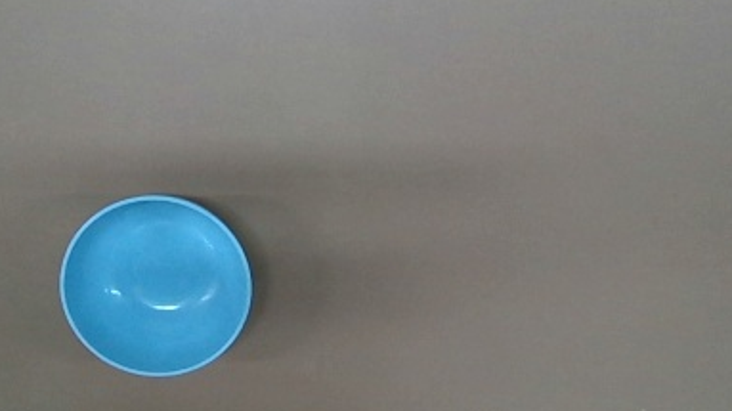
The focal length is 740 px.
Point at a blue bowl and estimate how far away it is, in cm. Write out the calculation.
Pixel: (153, 281)
Opposite edges: (89, 220), (221, 352)
Size in pixels = √((221 - 89)² + (352 - 220)²) = 187 px
True size ≈ 13.5 cm
Depth = focal length · true size / size in pixels = 740 · 13.5 / 187 = 53.4 cm
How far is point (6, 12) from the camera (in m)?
0.532
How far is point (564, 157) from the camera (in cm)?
56.9
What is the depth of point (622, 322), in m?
0.597
